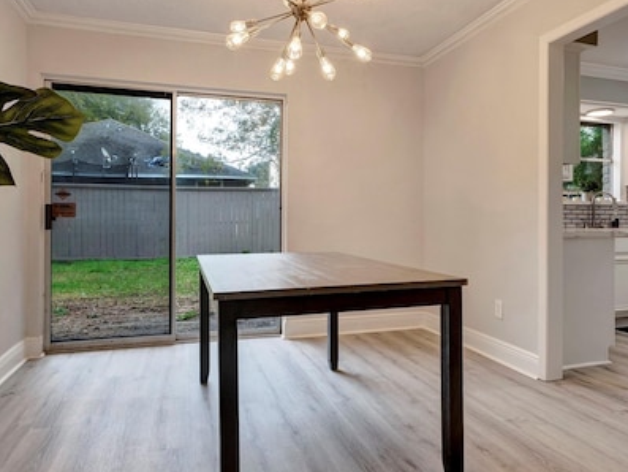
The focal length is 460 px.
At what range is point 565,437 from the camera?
2055 millimetres

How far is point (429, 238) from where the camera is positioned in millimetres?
4025

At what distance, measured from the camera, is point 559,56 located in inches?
104

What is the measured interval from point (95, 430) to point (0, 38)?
2287mm

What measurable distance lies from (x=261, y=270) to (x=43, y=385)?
171 cm

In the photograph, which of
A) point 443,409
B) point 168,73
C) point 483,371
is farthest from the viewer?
point 168,73

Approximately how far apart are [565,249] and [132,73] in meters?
3.29

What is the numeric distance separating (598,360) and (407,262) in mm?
1601

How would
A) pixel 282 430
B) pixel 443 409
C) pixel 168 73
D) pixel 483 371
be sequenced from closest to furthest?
pixel 443 409 < pixel 282 430 < pixel 483 371 < pixel 168 73

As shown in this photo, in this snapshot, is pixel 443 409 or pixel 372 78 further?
pixel 372 78

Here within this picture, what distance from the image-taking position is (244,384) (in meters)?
2.77

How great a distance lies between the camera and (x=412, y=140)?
404 cm

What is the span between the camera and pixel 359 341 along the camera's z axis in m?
3.65

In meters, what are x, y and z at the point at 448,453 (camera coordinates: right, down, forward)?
(0.49, 0.78, 1.70)

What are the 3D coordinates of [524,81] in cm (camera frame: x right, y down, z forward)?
(135, -99, 282)

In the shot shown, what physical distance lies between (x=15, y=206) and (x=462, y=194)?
10.3 feet

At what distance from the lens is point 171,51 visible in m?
3.45

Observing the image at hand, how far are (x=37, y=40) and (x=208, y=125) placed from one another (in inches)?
51.0

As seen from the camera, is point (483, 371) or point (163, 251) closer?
point (483, 371)

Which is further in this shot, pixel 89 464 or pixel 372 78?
pixel 372 78

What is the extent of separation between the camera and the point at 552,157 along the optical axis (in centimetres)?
267

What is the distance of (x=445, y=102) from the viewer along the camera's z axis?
12.2 feet

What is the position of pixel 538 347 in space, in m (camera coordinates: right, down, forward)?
(1.37, 0.67, 2.79)
